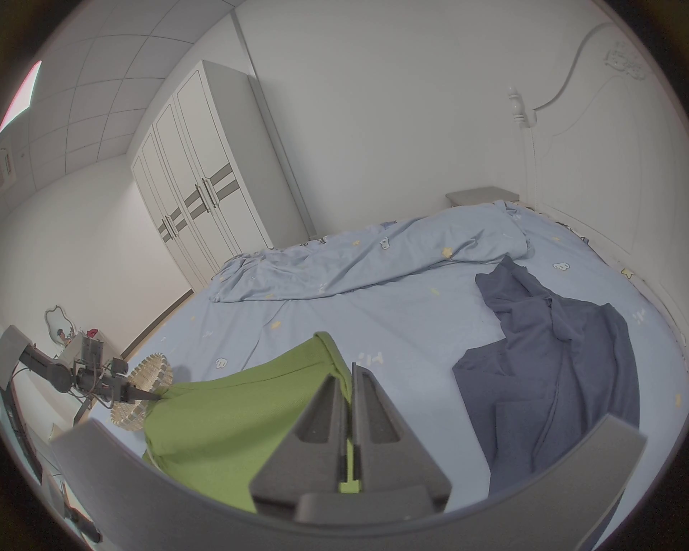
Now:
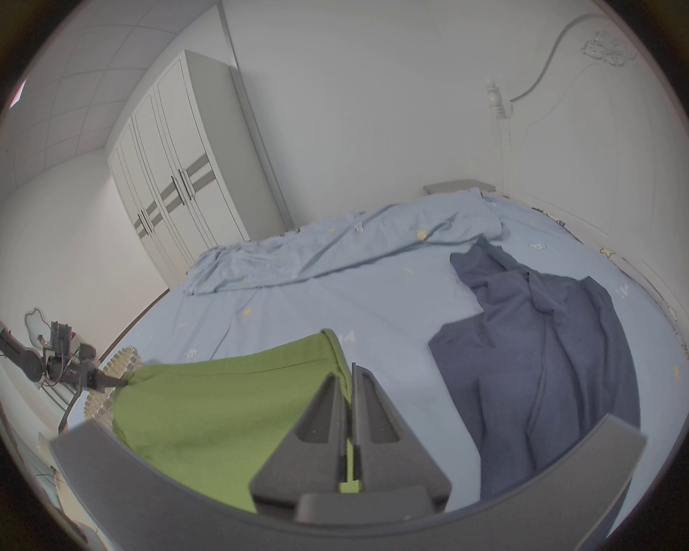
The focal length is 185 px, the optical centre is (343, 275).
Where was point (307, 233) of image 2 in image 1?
[332, 245]
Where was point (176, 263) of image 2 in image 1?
[200, 266]
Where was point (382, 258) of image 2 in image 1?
[408, 276]
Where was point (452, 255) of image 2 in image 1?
[478, 276]
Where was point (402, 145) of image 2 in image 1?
[424, 152]
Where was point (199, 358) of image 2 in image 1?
[229, 369]
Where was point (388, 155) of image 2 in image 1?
[410, 162]
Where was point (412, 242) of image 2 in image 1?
[437, 260]
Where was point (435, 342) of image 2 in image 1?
[459, 368]
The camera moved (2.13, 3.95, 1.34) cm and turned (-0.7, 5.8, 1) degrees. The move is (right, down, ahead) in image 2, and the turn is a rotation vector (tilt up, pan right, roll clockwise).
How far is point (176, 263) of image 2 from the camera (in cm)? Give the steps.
In image 1: (200, 266)
Lens distortion: too large to triangulate
Depth ~ 141.7 cm
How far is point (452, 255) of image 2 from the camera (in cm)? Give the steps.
In image 1: (478, 276)
Lens distortion: too large to triangulate
Depth ~ 40.0 cm
